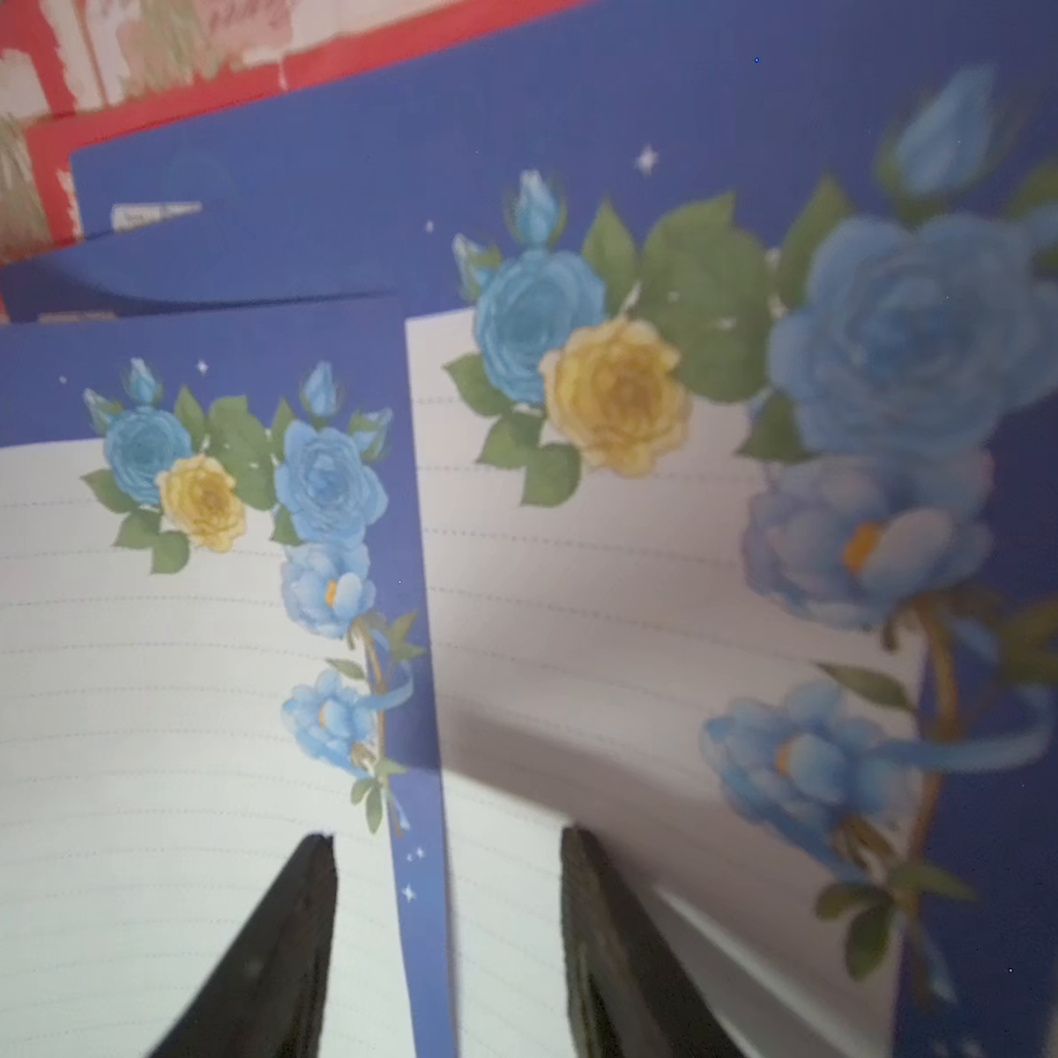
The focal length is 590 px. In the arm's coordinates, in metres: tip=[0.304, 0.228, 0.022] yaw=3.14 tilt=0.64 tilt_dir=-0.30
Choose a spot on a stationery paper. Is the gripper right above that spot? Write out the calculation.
Stationery paper: pixel (33, 659)
Spot straight below the gripper: (499, 817)
Error right in the picture: about -0.096 m
Error up in the picture: about 0.014 m
Picture right, in the arm's axes = (cos(yaw), sin(yaw)) = (cos(3.14), sin(3.14)) = (-1.000, 0.002)
Picture up, in the arm's axes = (-sin(yaw), cos(yaw)) = (-0.002, -1.000)
Move = error right * picture right + error up * picture up = -0.096 * (-1.000, 0.002) + 0.014 * (-0.002, -1.000) = (0.096, -0.014) m
New position = tip + move = (0.304, 0.228) + (0.096, -0.014) = (0.400, 0.214) m
Length of the move = sqrt(0.096^2 + (-0.014)^2) = 0.097 m
Lined up (within 0.02 m)? 0.097 >= 0.02, so no
